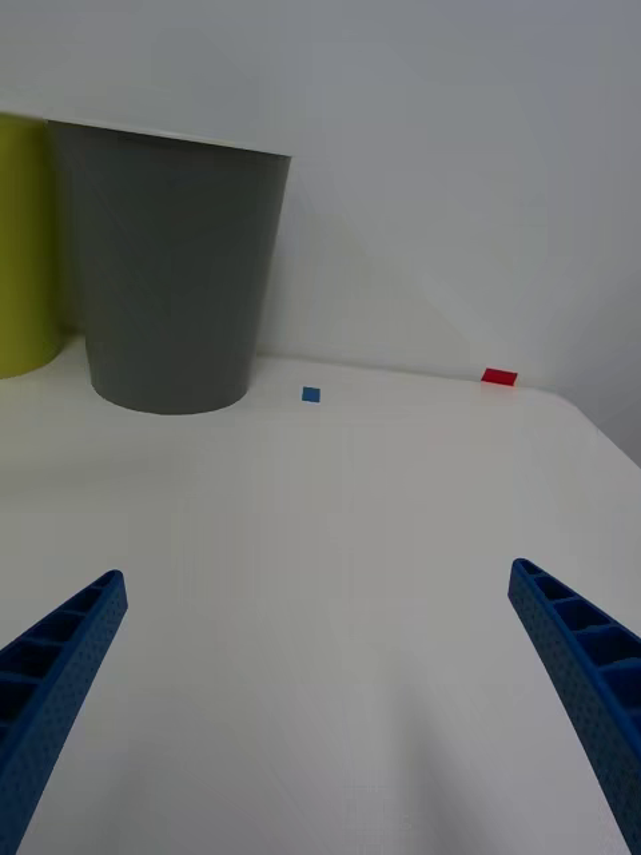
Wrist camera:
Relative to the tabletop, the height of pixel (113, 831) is 0.0 centimetres.
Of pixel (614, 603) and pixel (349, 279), pixel (614, 603) is lower.
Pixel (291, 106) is 27.6 centimetres above the tabletop.
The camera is 22.5 centimetres above the tabletop.
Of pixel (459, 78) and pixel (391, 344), pixel (459, 78) is higher.
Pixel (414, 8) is 37.2 centimetres above the tabletop.
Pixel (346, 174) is 22.2 centimetres above the tabletop.
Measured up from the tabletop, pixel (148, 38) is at 31.3 centimetres.
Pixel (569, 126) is 30.0 centimetres above the tabletop.
